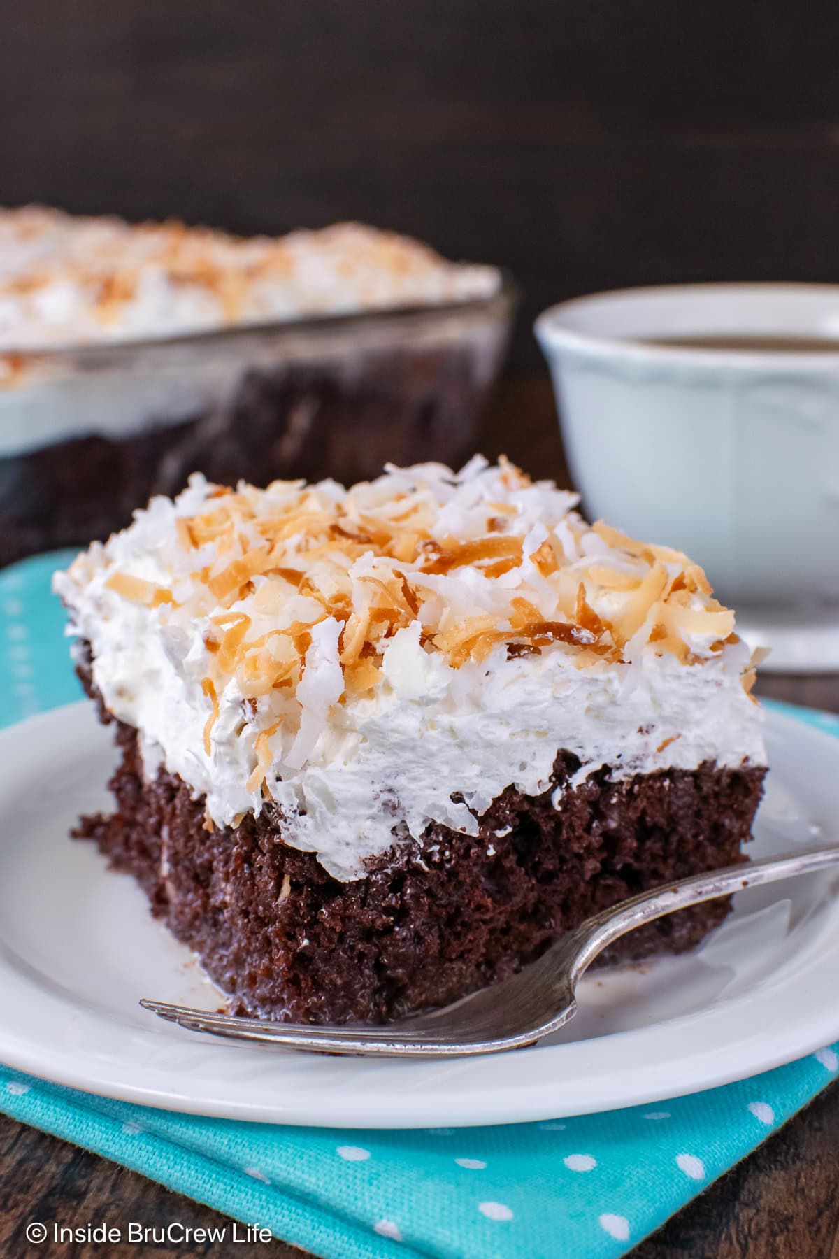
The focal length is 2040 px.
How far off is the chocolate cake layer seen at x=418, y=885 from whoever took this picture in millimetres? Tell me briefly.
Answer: The camera is 279 mm from the chocolate cake layer seen at x=418, y=885.
